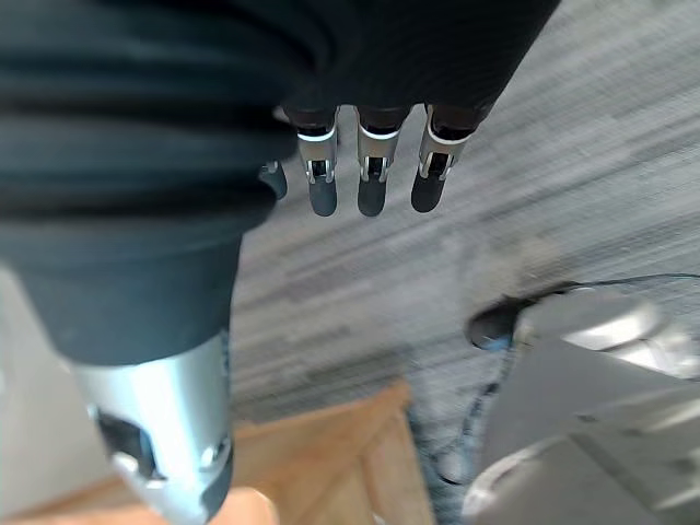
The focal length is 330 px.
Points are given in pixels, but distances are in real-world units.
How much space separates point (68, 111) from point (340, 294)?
0.70m

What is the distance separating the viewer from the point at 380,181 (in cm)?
17.5

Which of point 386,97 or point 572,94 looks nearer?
point 386,97

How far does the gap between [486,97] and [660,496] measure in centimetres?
13.7

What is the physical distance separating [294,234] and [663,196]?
697 mm

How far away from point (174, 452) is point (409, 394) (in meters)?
0.67

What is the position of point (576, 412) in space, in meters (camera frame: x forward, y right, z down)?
(0.173, 0.123, 0.072)

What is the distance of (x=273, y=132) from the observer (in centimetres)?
5.8

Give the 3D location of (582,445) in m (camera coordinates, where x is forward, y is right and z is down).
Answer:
(0.145, 0.106, 0.075)

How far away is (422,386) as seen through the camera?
68.3 centimetres

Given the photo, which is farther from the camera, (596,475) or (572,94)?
(572,94)

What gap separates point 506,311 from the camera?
607mm

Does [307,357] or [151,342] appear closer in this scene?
[151,342]

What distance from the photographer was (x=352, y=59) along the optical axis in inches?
2.60

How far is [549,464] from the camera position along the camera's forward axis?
0.487ft

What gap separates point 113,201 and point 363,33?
0.05 metres

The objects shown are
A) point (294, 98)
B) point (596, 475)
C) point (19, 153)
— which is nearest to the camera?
point (19, 153)

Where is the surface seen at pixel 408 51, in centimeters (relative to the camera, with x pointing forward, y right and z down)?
(6.7, 1.4, -4.5)

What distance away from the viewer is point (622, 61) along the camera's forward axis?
0.58m

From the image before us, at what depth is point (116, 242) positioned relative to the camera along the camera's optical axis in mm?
49

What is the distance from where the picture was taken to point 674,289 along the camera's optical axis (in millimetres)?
548

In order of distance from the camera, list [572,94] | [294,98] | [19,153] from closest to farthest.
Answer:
1. [19,153]
2. [294,98]
3. [572,94]

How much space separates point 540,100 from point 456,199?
228 mm
